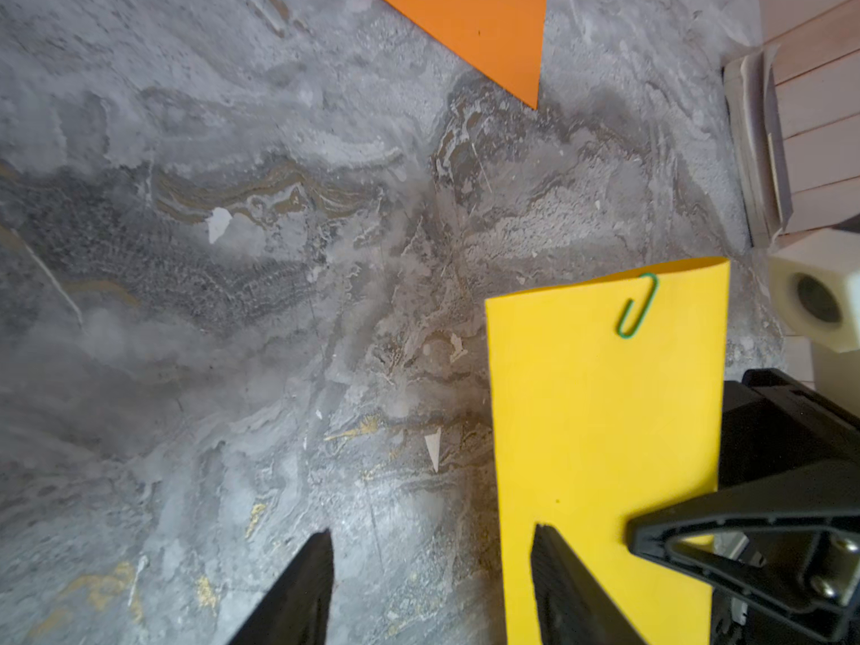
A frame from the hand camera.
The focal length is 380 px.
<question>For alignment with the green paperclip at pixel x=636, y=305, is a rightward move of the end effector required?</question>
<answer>yes</answer>
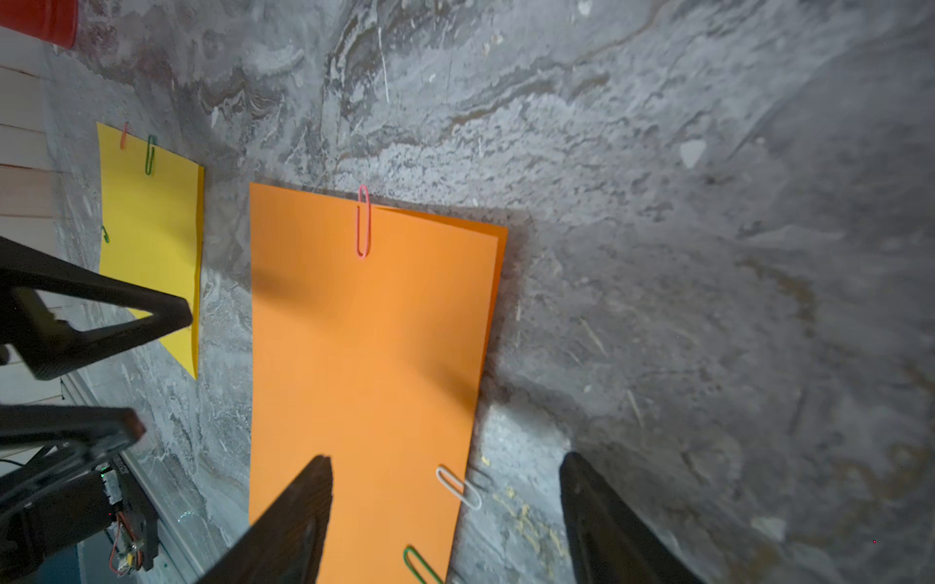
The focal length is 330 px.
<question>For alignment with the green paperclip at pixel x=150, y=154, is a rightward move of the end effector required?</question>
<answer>no</answer>
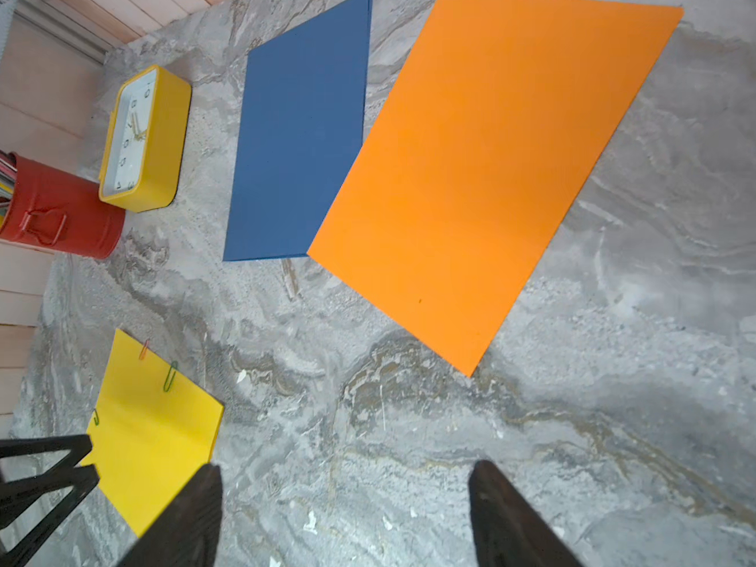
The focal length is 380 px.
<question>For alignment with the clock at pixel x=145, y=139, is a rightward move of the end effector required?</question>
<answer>no</answer>
